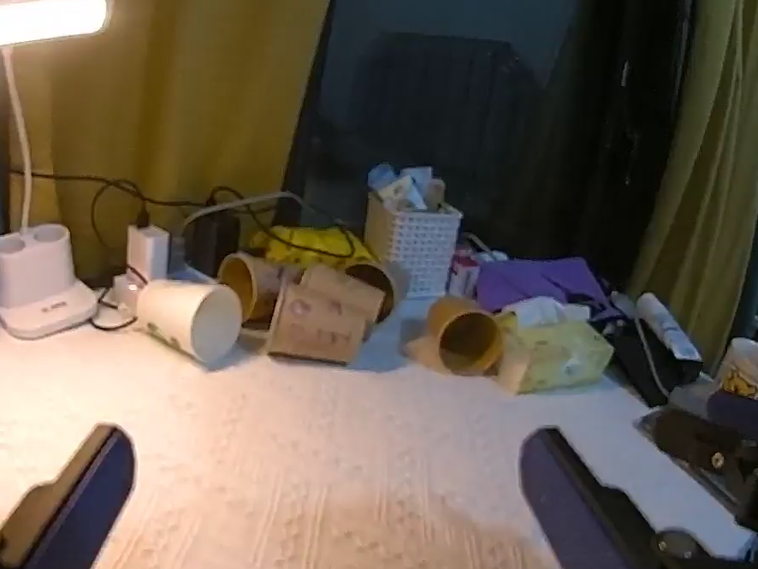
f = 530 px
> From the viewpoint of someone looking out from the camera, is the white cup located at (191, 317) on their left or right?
left
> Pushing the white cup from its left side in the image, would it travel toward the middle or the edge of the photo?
the middle
